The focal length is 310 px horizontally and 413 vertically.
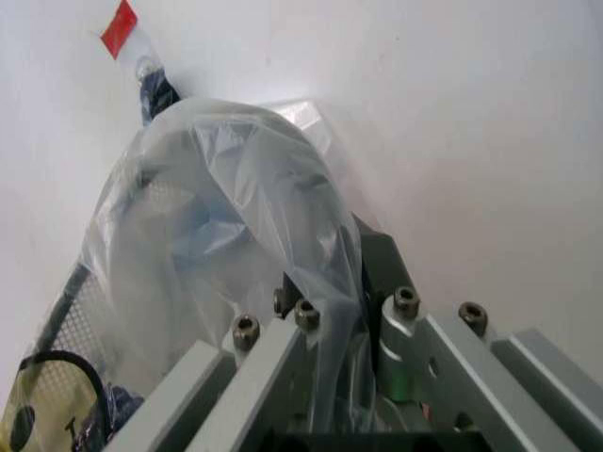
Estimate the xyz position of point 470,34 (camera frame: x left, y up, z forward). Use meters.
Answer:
(-0.170, 0.144, 0.300)

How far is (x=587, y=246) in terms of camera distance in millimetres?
321

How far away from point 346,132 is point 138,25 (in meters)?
0.26

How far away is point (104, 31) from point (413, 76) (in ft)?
1.20

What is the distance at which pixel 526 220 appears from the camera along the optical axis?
32.7 cm

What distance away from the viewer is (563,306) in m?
0.34

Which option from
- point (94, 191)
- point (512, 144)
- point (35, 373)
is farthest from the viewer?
point (94, 191)

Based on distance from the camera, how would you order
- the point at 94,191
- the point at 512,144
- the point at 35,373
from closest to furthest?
the point at 35,373 < the point at 512,144 < the point at 94,191

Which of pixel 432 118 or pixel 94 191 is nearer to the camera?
pixel 432 118

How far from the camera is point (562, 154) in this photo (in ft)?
1.01

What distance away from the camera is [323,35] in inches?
12.79

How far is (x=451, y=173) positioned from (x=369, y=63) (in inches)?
4.95

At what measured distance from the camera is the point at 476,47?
0.991 feet

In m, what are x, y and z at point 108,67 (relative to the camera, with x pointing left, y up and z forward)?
(0.237, 0.150, 0.377)

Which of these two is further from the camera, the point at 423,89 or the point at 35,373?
the point at 423,89

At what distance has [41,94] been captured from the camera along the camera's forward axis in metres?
0.40

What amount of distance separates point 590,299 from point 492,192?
142 mm

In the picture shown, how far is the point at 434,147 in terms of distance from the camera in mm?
328

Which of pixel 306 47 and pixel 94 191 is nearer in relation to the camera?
pixel 306 47

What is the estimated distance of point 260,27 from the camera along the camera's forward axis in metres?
0.34

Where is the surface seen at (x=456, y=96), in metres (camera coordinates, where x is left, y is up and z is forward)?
(-0.163, 0.102, 0.314)

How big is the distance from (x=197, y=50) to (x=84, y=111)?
173mm

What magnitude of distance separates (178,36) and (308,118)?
0.17 meters
